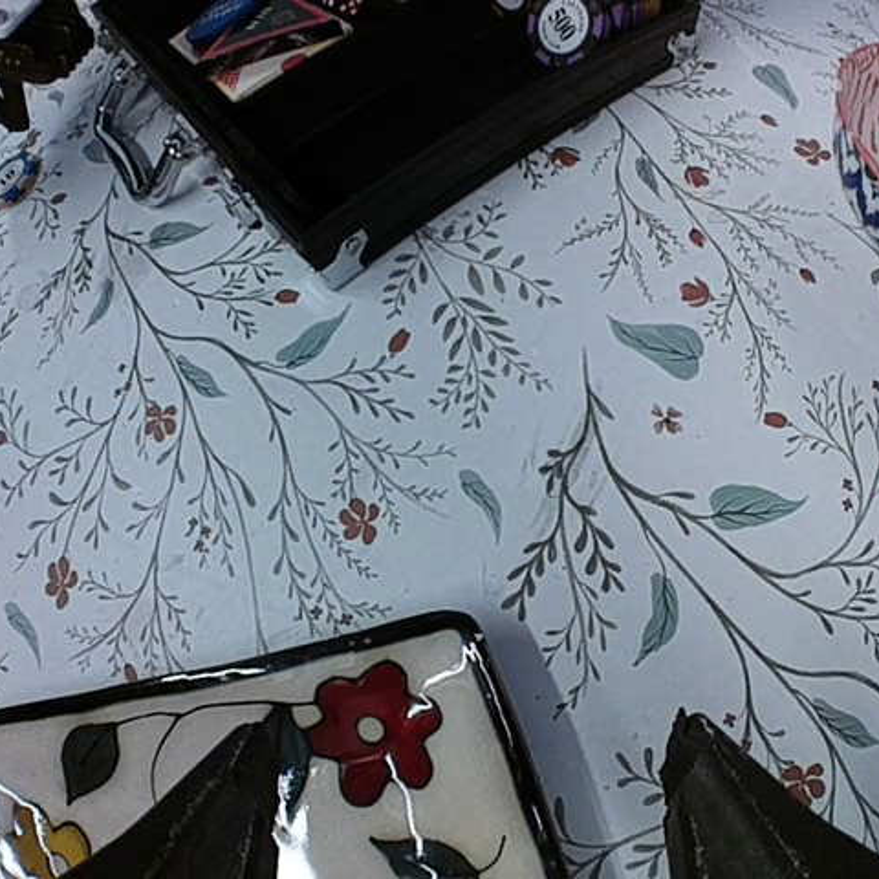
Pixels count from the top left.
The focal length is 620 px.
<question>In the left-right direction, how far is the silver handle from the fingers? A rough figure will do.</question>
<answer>Left: 138 mm.</answer>
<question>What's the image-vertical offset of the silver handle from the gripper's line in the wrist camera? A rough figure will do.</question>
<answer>Up: 87 mm.</answer>
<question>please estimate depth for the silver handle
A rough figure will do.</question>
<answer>234 mm.</answer>
